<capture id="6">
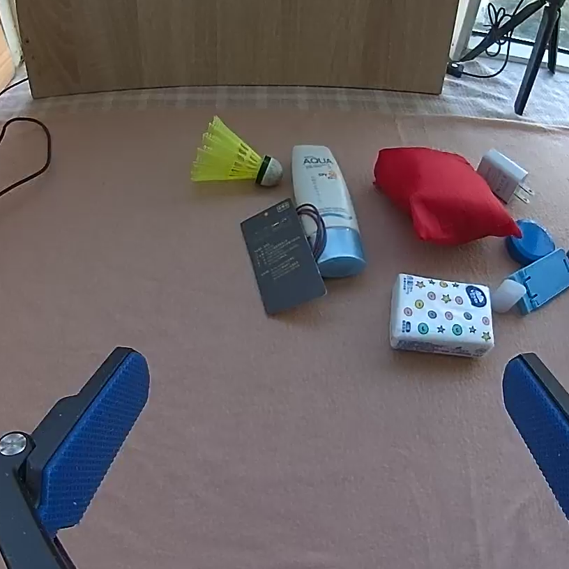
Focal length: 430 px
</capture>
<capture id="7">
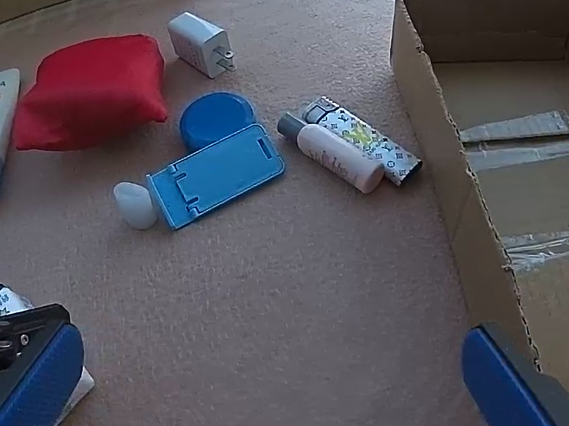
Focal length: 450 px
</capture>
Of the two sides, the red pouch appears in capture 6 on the right.
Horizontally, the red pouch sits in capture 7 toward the left.
